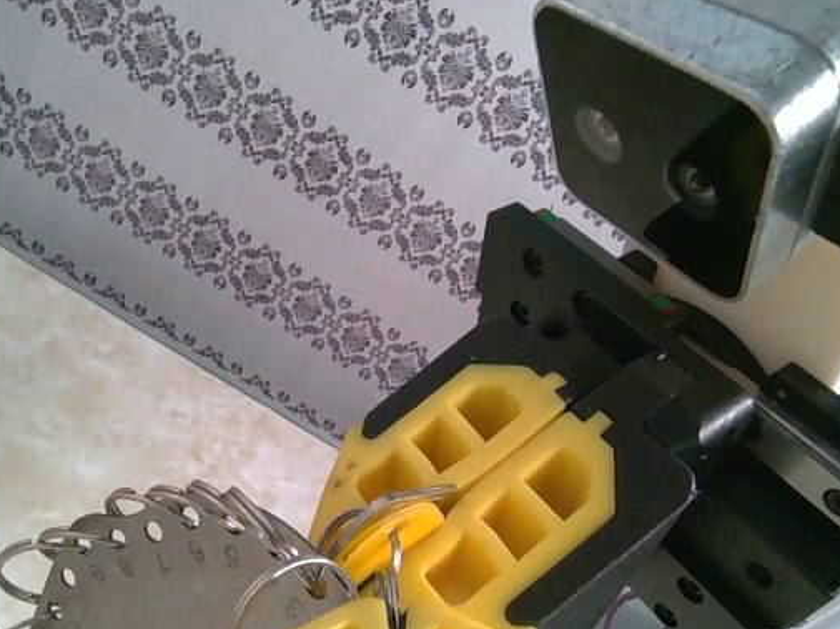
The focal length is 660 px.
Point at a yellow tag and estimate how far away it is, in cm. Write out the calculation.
Pixel: (368, 551)
Edge pixels: (345, 568), (434, 505)
Apparent span = √((434 − 345)² + (568 − 505)²) = 109 px
Physical span ≈ 1.8 cm
Distance from the camera = focal length × physical span / apparent span = 660 × 1.8 / 109 = 10.9 cm
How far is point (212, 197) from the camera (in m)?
0.64
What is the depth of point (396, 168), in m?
0.61
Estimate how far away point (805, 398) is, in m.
0.12
